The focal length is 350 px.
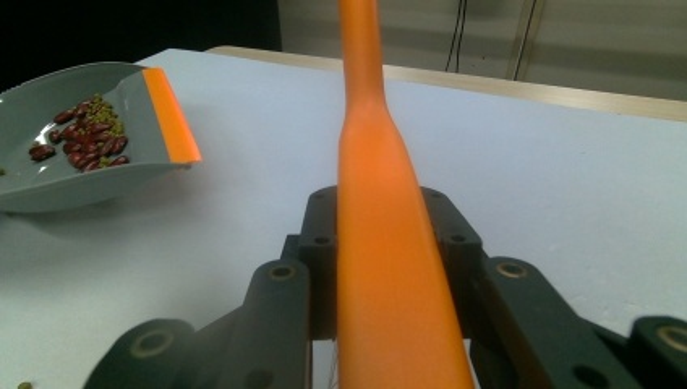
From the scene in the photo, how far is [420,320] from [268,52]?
590 millimetres

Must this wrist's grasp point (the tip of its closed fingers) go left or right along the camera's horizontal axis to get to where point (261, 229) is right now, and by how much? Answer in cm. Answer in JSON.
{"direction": "left", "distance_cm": 6.0}

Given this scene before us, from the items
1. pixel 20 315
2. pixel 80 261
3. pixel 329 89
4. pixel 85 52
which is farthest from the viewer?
pixel 85 52

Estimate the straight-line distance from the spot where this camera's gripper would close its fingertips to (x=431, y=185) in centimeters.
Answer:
14.6

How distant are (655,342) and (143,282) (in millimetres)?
213

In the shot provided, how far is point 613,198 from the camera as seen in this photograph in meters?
0.227

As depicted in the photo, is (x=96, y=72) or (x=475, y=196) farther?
(x=96, y=72)

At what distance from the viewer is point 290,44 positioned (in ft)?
5.314

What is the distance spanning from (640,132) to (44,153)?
0.485 meters

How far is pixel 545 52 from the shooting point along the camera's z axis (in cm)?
124.2

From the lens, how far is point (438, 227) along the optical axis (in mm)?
85

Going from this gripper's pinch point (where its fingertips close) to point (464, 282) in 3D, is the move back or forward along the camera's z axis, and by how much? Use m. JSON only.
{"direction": "back", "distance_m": 0.034}

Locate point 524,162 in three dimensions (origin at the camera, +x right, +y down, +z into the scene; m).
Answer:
(0.136, -0.023, 0.264)

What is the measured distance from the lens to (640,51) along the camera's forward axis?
113.2 cm

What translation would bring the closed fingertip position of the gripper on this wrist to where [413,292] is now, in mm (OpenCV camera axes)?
(6, 13, -41)

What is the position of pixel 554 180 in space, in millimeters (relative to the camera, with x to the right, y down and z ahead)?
(148, -9, 245)

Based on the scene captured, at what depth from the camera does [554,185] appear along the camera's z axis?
241 millimetres

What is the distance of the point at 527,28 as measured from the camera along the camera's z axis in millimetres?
1218

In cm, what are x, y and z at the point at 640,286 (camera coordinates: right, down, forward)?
(15.0, 4.6, 17.6)

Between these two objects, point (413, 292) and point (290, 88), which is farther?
point (290, 88)

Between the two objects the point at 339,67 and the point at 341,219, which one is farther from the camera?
the point at 339,67

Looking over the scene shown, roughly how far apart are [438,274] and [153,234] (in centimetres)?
20.5

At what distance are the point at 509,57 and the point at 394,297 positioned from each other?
1460 millimetres

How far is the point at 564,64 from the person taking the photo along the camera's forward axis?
1.238 metres

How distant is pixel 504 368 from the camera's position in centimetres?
6.1

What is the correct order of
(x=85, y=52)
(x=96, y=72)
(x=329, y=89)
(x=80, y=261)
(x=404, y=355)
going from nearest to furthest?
(x=404, y=355) → (x=80, y=261) → (x=96, y=72) → (x=329, y=89) → (x=85, y=52)

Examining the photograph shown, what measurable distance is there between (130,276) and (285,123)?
0.617 feet
